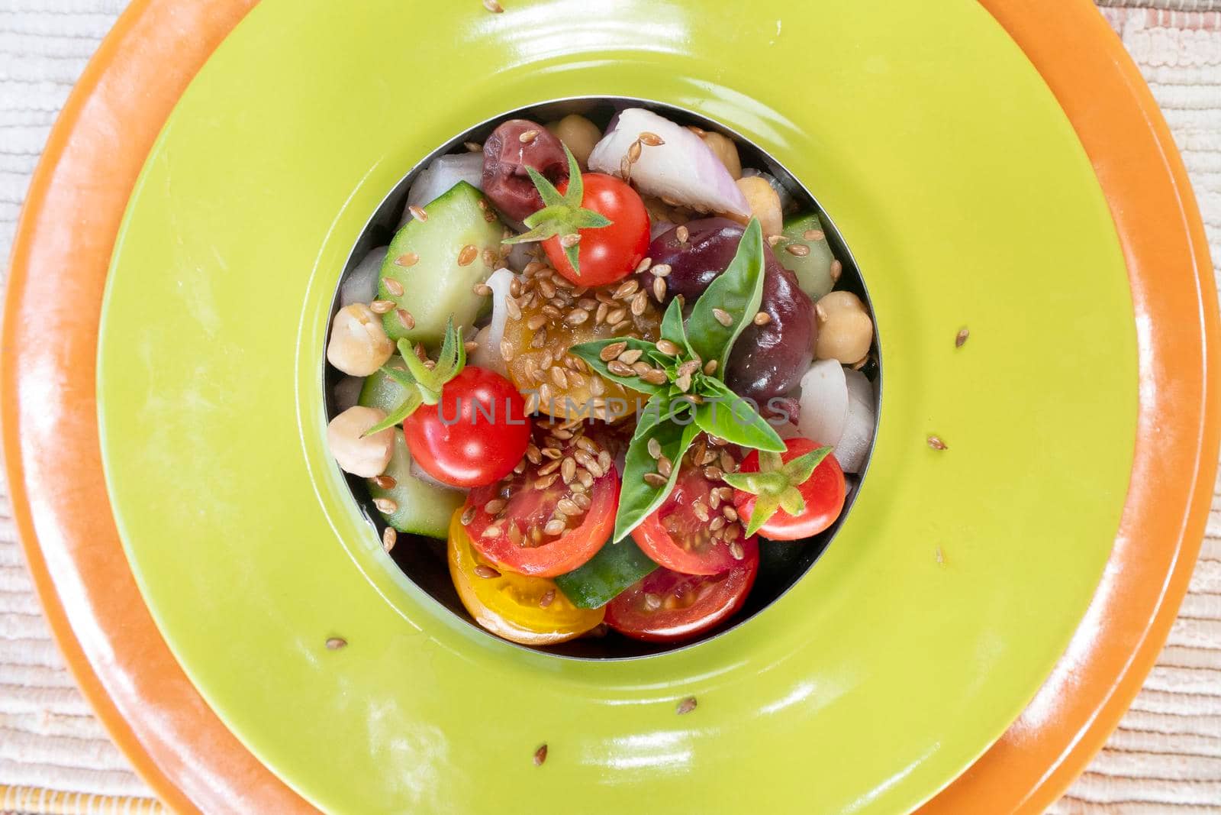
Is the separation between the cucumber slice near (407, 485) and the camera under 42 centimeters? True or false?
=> true
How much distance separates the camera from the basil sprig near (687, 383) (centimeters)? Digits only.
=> 17.9
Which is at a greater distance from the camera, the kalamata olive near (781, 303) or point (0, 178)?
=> point (0, 178)
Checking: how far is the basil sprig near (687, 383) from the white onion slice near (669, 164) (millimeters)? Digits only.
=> 47
